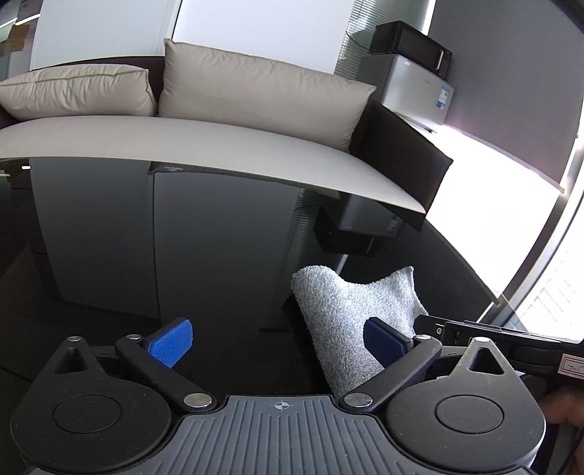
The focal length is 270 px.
How far away does the white appliance at pixel (416, 86) sit from the point where this was shot, in cm? Number only. Answer: 116.1
I'm checking: the black microwave at pixel (409, 46) further than 80 centimetres from the camera? Return a boolean. Answer: true
If I'm looking through this camera, how far away is the towel at pixel (350, 314), in cm? Number only. Answer: 22.2
Between the towel at pixel (350, 314) and the black microwave at pixel (409, 46), what's the distance, in cm? Number only. Answer: 170.1
How far does the white appliance at pixel (416, 86) sit from the spot at pixel (63, 357), in cm? Number only. Answer: 167.8
how far is it the spot at pixel (349, 238) to the beige sofa at pixel (219, 146)
Give it in cm. Number only. Answer: 52.3
Is the distance from the camera to the table at pixel (219, 256) smaller than the distance from the camera to the spot at pixel (349, 238)? Return a boolean. Answer: true
From this vantage point, how far off is the beige sofa at pixel (219, 146), in cm? Number only. Answer: 73.4
